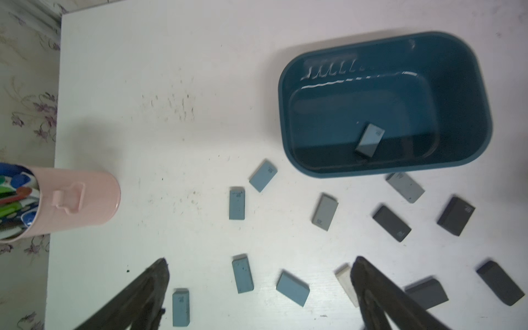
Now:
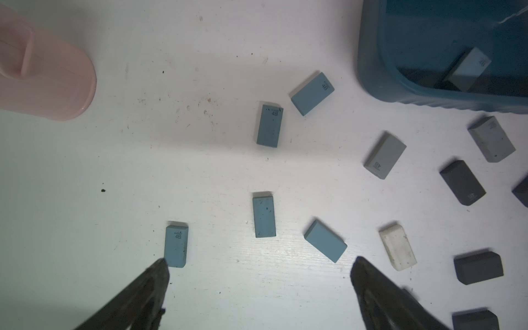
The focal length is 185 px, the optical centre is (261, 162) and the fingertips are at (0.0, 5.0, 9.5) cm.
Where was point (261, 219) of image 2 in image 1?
[240, 278]
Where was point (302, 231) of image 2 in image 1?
[274, 282]
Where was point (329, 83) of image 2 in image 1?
[273, 167]
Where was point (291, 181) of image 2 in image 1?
[259, 243]
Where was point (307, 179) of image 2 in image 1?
[270, 239]
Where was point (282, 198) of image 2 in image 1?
[255, 258]
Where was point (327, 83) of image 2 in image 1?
[271, 167]
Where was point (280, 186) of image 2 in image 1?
[252, 248]
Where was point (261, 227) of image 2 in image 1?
[241, 284]
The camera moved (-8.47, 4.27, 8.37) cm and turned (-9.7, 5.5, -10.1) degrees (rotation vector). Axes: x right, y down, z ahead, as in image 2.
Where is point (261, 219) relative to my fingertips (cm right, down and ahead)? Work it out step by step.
Same point in image 1: (240, 278)
Lens distortion: small
Without the rotation = (240, 278) rotated by (9.7, -5.5, 10.1) degrees = (208, 234)
Parallax in x = 208 - 261 = -53 px
Pixels from centre = 208 - 261 = -53 px
Depth = (focal length * move right - pixels from centre * move ahead) / parallax = (185 * (-8.47) - (-53) * 8.37) / (-53) = (-1566.95 - (-443.61)) / (-53) = -1123.34 / (-53) = 21.2 cm
Right of the camera ~ 0.1 cm
Down from the camera ~ 6.2 cm
From the fingertips = (right, down, depth) - fingertips = (0.1, 6.2, 21.2) - (0.0, 5.0, 9.5) = (0.1, 1.2, 11.7) cm
Would the fingertips close on that exact spot? no
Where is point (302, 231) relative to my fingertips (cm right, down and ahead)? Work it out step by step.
Same point in image 1: (274, 282)
Lens distortion: small
Without the rotation = (274, 282) rotated by (9.7, -5.5, 10.1) degrees = (239, 241)
Parallax in x = 239 - 302 = -63 px
Pixels from centre = 239 - 261 = -22 px
Depth = (focal length * move right - pixels from centre * move ahead) / parallax = (185 * (-8.47) - (-22) * 8.37) / (-63) = (-1566.95 - (-184.14)) / (-63) = -1382.81 / (-63) = 21.9 cm
Right of the camera ~ 4.9 cm
Down from the camera ~ 7.6 cm
From the fingertips = (right, down, depth) - fingertips = (4.9, 7.6, 21.9) - (0.0, 5.0, 9.5) = (4.9, 2.6, 12.4) cm
Would the fingertips close on that exact spot? no
